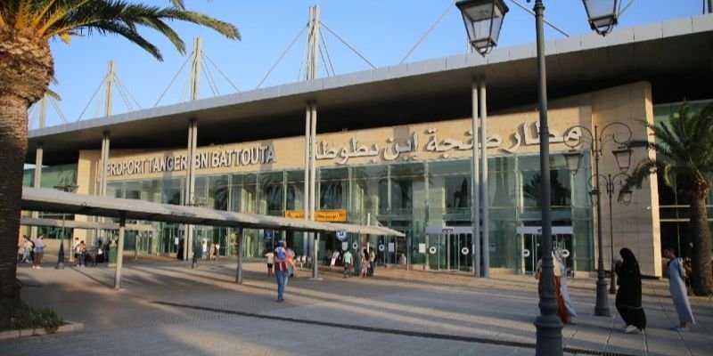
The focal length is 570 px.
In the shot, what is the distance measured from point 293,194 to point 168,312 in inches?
1094

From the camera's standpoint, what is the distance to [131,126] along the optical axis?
47.4 m

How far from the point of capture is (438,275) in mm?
29750

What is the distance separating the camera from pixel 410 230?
117 feet

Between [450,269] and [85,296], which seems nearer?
[85,296]

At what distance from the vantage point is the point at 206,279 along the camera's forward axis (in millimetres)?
24016

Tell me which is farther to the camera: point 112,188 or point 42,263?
point 112,188

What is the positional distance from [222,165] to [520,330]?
36080mm

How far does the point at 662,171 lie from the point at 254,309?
1548 cm

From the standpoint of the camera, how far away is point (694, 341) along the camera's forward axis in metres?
10.4

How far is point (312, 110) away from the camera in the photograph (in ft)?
120

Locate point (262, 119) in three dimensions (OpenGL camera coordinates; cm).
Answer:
(-712, 442, -4334)

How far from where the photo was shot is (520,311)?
48.2 feet

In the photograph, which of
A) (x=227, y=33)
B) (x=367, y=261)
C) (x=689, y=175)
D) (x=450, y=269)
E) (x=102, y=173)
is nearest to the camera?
(x=227, y=33)

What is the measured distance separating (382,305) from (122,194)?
4234cm

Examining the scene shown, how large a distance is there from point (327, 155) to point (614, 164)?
1784 cm

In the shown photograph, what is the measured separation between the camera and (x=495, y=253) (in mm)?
32500

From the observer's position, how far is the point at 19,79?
984cm

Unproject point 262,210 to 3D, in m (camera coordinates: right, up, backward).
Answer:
(-7.01, -2.43, -42.66)

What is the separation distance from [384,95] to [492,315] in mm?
23407

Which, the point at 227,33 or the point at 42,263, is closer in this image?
the point at 227,33

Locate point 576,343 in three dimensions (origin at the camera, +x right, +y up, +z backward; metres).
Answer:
(3.82, -2.89, -9.95)

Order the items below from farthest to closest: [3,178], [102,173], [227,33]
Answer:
[102,173]
[227,33]
[3,178]
